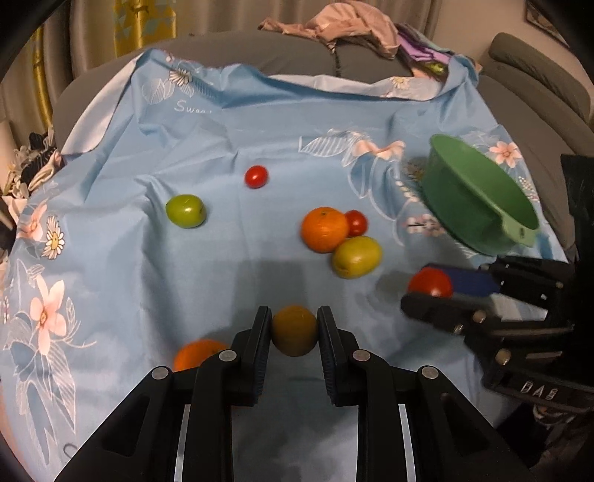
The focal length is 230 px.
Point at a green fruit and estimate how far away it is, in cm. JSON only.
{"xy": [357, 256], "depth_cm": 17.7}
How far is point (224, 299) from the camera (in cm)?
17.4
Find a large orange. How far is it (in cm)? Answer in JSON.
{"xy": [325, 226], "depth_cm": 18.7}
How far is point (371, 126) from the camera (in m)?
0.390
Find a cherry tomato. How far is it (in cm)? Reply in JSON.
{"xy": [431, 281], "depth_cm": 11.9}
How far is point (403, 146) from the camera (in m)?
0.295
